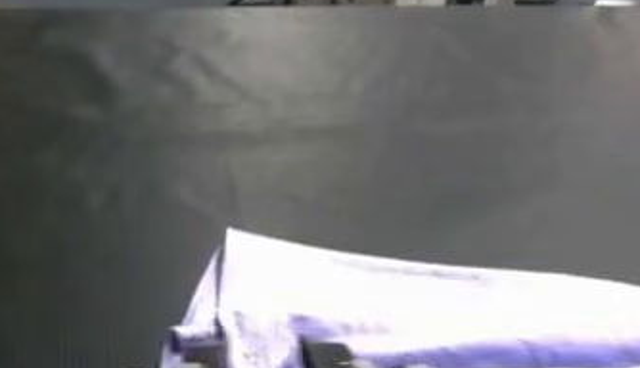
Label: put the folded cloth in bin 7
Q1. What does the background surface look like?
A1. Plain, dark grey and slightly shiny

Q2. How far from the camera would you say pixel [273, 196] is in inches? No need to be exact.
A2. 13 inches.

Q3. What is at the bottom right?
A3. It's a piece of white fabric with a purplish tint.

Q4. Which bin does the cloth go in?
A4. Bin 7

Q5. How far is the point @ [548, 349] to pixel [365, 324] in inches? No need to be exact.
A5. 3 inches.

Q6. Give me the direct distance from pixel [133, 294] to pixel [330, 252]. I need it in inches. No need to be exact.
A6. 4 inches.

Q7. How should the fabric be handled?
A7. Grip it gently by an edge and lift slowly so it doesn't bunch up or slip.

